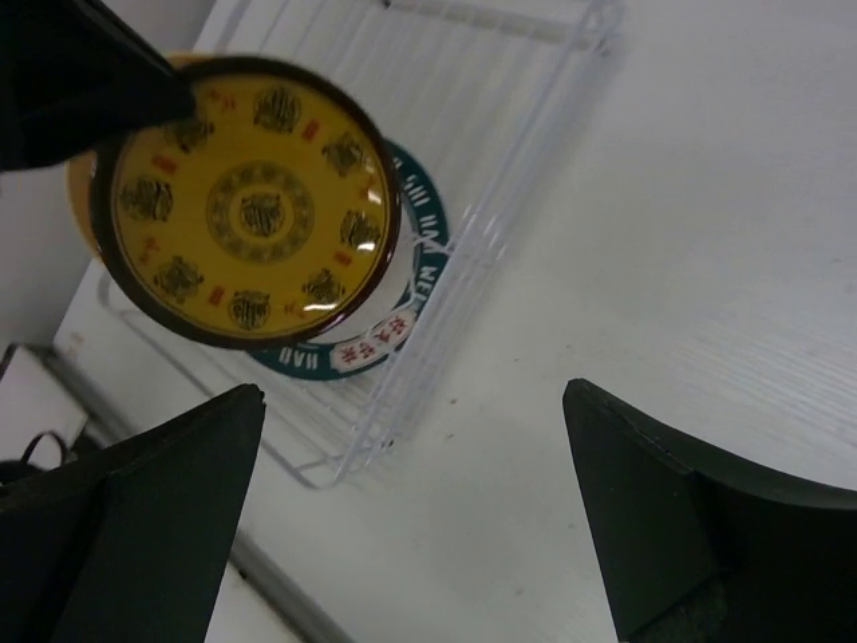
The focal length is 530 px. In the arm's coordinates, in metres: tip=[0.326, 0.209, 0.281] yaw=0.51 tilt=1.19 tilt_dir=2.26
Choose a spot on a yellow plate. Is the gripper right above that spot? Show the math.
Yellow plate: at (245, 217)
Going straight down, the gripper lands at: (576, 442)
Gap right in the picture ≈ -0.126 m
Gap up in the picture ≈ 0.109 m
Picture right, in the arm's axes = (cos(yaw), sin(yaw)) = (cos(0.51), sin(0.51)) = (0.873, 0.488)
Picture up, in the arm's axes = (-sin(yaw), cos(yaw)) = (-0.488, 0.873)
Move = gap right · picture right + gap up · picture up = -0.126 · (0.873, 0.488) + 0.109 · (-0.488, 0.873) = (-0.163, 0.034) m
Target = tip + move = (0.326, 0.209) + (-0.163, 0.034) = (0.163, 0.243) m
Distance to move = √((-0.163)² + 0.034²) = 0.167 m
Lined up (within 0.02 m)? 0.167 ≥ 0.02, so no
